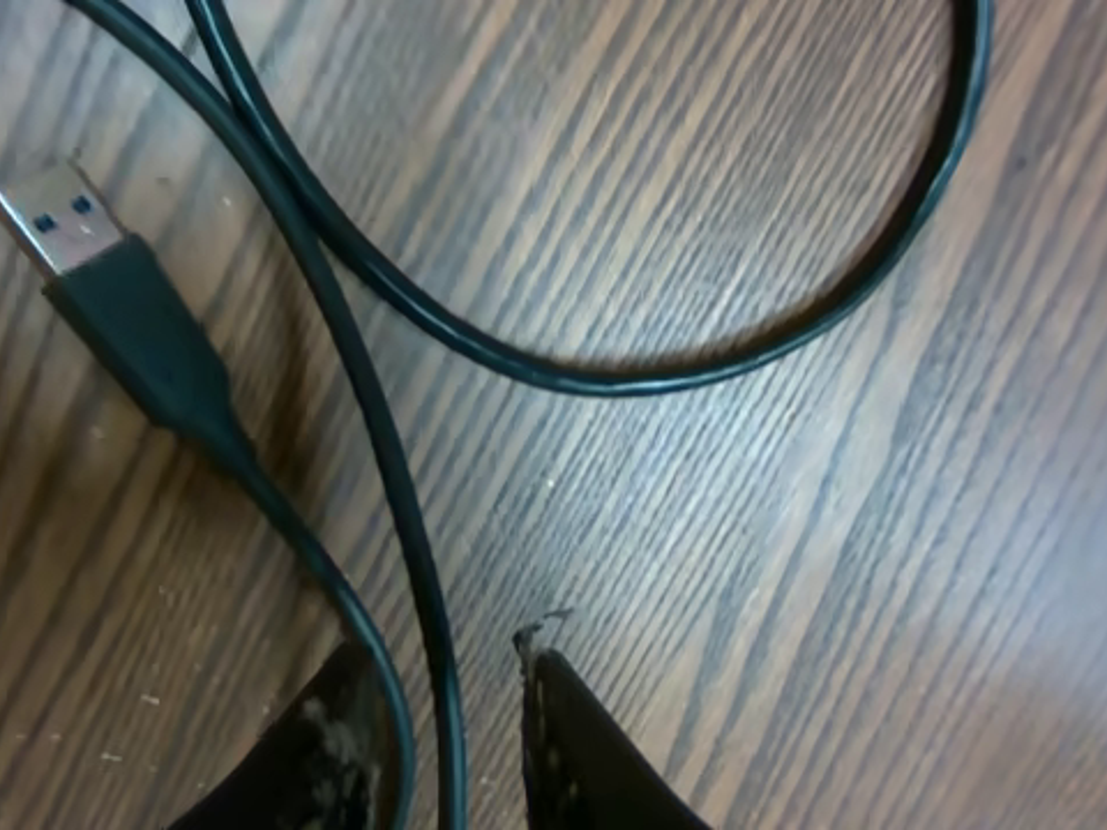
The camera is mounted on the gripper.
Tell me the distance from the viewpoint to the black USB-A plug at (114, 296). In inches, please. 4.2
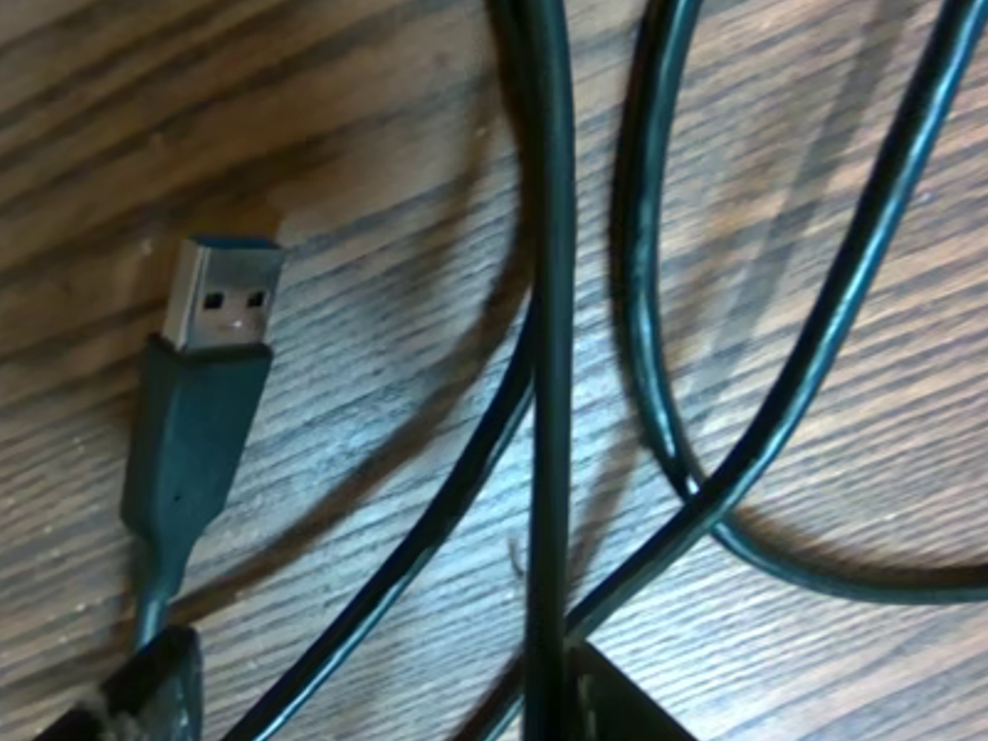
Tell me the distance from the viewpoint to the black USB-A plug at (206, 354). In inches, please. 3.6
